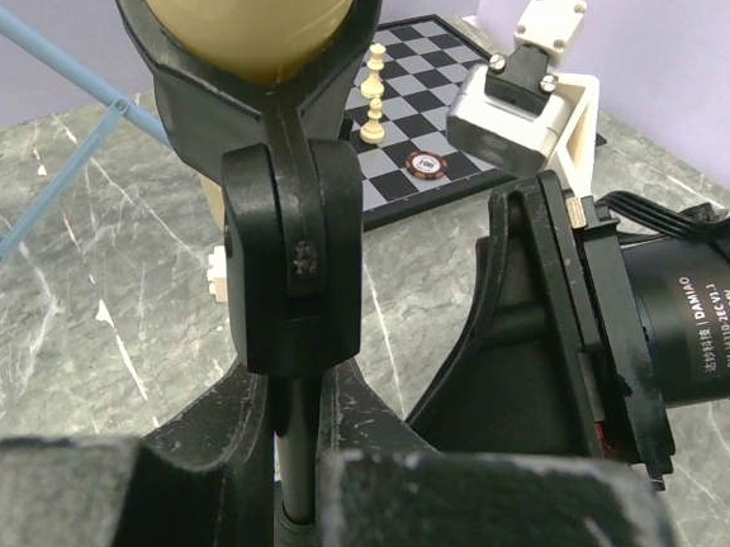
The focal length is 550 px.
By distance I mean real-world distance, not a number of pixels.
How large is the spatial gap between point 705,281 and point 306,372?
13.9cm

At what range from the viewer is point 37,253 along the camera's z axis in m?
0.438

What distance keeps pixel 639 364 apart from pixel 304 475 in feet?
0.336

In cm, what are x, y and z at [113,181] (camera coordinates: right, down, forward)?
(-24.0, -8.7, 50.6)

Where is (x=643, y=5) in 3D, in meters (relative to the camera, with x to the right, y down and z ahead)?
(0.310, -0.299, 0.631)

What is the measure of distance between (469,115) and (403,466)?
18.4 cm

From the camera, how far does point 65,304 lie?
0.409 meters

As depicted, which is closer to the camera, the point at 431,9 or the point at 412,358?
the point at 412,358

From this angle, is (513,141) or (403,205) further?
(403,205)

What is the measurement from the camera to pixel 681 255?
18.0cm

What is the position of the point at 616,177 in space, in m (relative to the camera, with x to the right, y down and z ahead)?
(0.261, -0.100, 0.587)

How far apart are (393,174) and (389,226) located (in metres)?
0.053

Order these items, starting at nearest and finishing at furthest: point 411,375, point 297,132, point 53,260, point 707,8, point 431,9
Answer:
1. point 297,132
2. point 411,375
3. point 53,260
4. point 707,8
5. point 431,9

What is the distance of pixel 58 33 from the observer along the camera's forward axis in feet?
1.730

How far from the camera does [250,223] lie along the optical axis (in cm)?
7.9

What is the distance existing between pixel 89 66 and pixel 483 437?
584mm

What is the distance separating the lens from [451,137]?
0.215m

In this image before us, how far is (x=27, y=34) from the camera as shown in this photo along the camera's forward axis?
0.311 meters

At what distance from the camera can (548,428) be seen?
0.518ft

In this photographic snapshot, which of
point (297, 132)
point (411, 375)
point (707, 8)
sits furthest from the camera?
point (707, 8)

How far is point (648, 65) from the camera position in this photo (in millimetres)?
651

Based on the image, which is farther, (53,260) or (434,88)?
(434,88)

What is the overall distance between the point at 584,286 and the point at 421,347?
0.897 feet
